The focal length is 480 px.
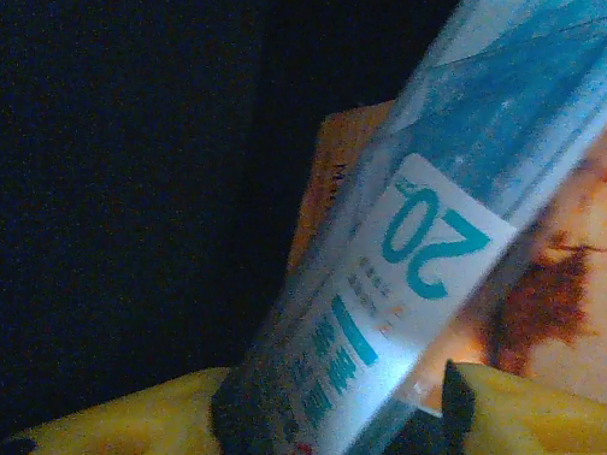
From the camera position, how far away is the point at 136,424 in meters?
0.072

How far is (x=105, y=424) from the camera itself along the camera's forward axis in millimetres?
73

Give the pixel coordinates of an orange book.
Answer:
(336,151)

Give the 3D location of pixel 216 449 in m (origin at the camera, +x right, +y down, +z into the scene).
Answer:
(-0.016, 0.040, 0.087)

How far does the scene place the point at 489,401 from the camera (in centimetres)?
7.3

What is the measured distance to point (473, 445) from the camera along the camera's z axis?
0.079 metres

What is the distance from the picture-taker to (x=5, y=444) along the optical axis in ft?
0.218

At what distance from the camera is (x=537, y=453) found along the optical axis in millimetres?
59

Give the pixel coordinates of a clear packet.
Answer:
(452, 200)

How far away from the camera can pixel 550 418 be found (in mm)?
68

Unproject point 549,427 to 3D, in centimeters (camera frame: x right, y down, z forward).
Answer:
(3.6, 2.9, 6.8)

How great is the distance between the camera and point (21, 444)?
0.066 m
